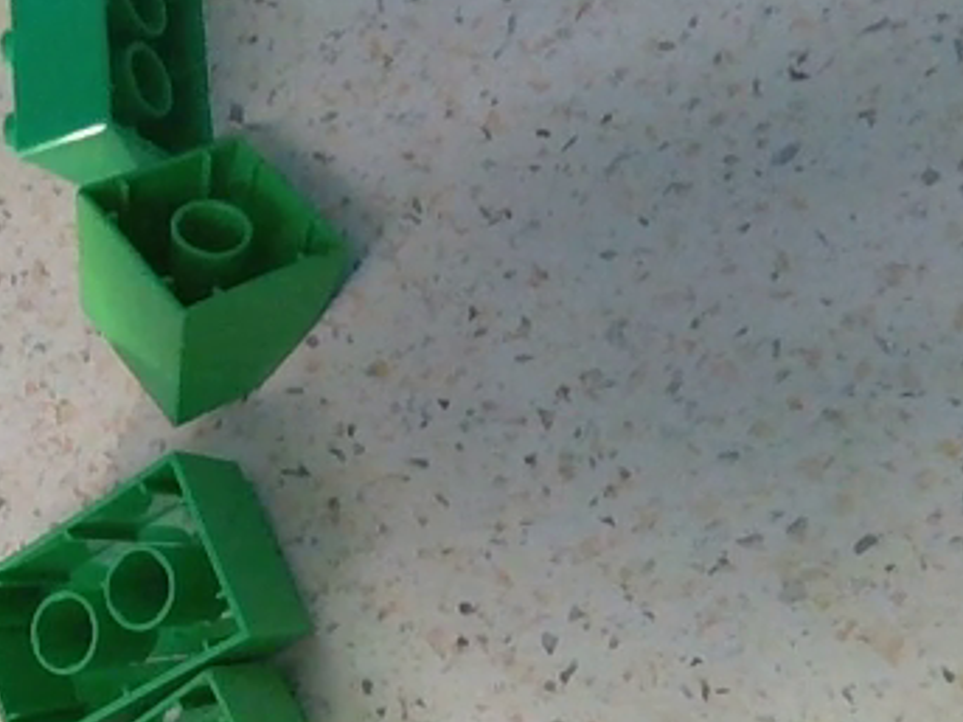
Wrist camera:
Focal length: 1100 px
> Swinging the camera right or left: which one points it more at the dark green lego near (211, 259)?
Left.
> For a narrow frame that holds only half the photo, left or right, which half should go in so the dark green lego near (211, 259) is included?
Left.
